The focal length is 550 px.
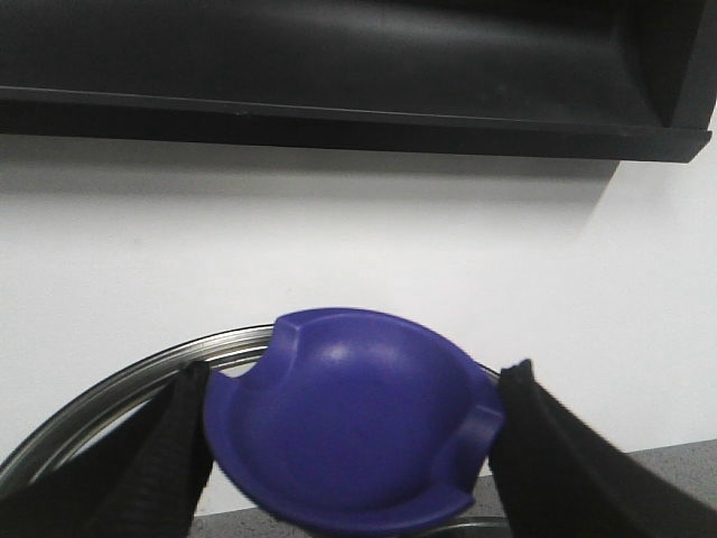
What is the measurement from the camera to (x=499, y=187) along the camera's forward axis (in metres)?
0.429

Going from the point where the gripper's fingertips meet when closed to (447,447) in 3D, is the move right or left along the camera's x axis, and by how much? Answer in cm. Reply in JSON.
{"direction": "right", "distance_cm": 1.8}

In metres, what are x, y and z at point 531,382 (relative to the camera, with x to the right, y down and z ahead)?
(0.033, 0.026, 0.105)

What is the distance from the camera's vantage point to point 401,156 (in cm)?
39.9

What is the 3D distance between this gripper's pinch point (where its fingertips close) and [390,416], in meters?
0.008

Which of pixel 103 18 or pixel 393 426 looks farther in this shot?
pixel 103 18

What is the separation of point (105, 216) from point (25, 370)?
4.54 inches

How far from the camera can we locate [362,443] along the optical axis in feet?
0.372

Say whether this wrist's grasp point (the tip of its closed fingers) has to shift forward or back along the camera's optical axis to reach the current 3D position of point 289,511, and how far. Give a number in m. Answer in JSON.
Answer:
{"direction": "back", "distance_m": 0.029}

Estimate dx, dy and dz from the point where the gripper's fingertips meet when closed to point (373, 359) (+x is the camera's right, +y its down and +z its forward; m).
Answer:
(0.004, -0.007, 0.012)

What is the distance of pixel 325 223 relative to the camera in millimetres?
395

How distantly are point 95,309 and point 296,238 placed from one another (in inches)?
5.47

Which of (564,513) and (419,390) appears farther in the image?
(419,390)

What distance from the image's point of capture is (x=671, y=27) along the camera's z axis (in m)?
0.371

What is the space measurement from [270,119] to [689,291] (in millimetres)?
419

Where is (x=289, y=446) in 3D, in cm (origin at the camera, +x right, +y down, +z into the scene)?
(-1.4, 3.9, 10.8)

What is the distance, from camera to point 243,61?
0.996 ft

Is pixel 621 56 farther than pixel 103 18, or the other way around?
pixel 621 56

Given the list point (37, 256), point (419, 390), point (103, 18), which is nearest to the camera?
point (419, 390)

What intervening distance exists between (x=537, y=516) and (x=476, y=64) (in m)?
0.315

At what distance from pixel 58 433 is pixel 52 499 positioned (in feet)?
0.319

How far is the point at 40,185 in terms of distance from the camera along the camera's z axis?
0.335 m

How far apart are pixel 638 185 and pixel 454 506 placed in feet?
1.444

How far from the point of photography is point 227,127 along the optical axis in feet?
0.965

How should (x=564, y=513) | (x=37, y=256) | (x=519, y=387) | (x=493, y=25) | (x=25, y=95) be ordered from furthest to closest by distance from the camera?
1. (x=493, y=25)
2. (x=37, y=256)
3. (x=25, y=95)
4. (x=519, y=387)
5. (x=564, y=513)

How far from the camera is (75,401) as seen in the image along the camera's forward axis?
160 mm

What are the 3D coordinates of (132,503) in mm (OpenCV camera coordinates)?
(-28, 31, 68)
